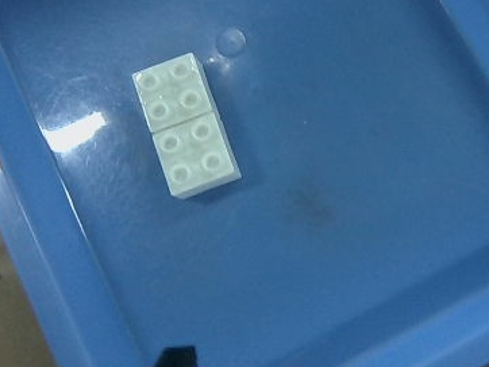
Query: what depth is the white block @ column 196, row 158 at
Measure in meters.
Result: 0.302
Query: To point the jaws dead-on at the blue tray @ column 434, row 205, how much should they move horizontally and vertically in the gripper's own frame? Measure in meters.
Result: right 0.035, then up 0.004
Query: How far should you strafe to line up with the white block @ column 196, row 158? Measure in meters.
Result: left 0.081
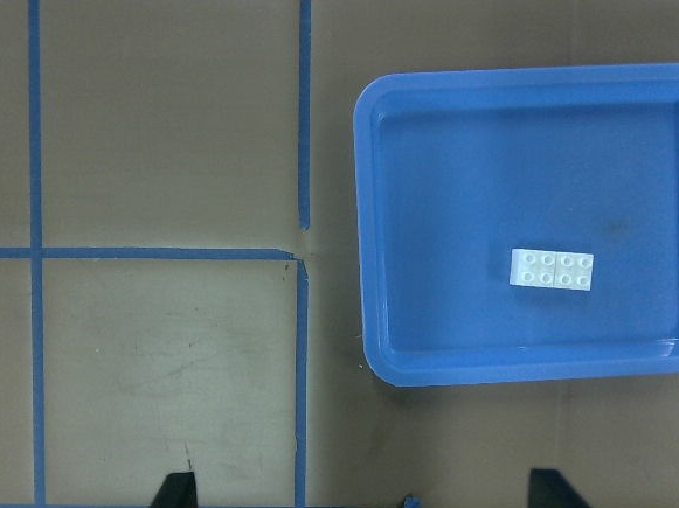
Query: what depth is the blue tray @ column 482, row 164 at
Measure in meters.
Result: 0.490
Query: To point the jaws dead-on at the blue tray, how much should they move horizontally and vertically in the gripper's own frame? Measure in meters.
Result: right 0.128, then up 0.126
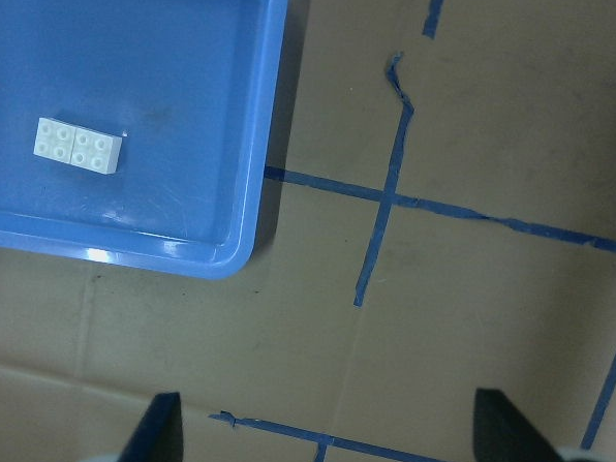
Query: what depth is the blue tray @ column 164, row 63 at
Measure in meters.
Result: 0.407
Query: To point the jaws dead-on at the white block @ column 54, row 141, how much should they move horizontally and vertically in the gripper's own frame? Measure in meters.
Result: left 0.211, then up 0.104
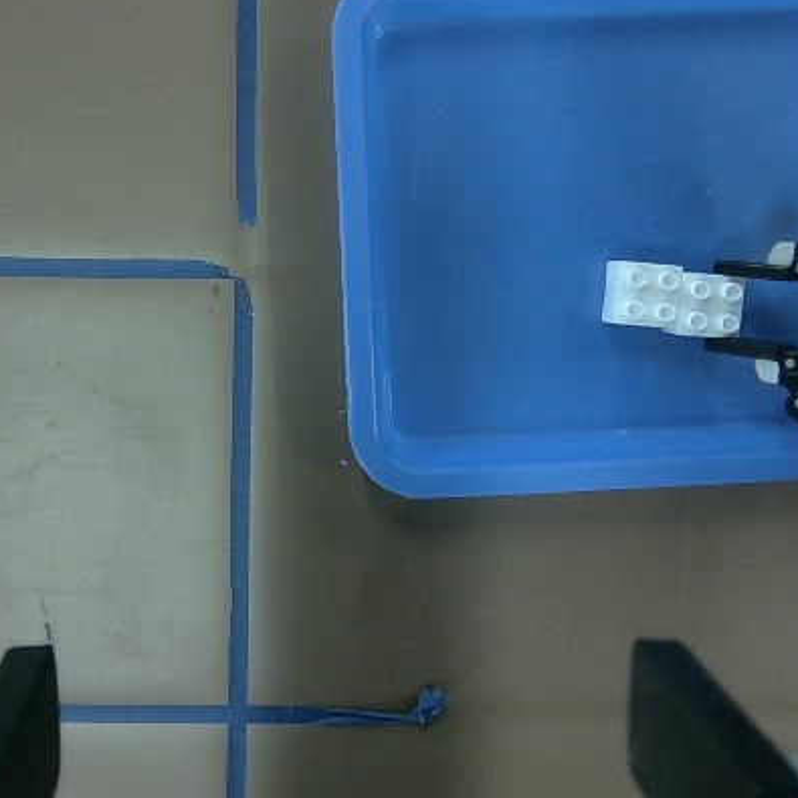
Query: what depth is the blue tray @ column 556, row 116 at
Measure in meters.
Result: 0.490
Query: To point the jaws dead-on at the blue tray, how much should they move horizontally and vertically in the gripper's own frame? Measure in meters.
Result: right 0.132, then up 0.124
